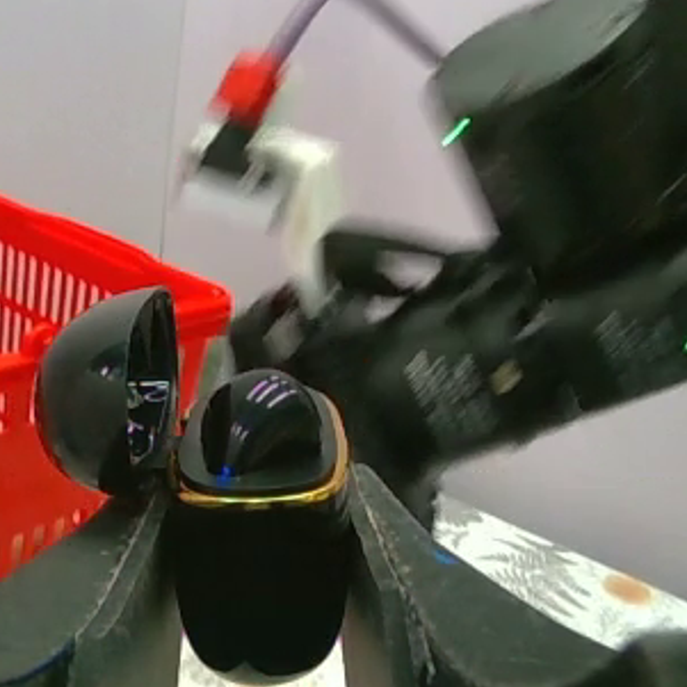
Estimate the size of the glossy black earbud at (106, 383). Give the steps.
Physical size ≈ 2.4 cm
Opposite edges: (106, 300), (106, 491)
Size in pixels = 491 - 300 = 191 px
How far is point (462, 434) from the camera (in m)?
0.27
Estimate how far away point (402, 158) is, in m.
0.85
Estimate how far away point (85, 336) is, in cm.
10.5
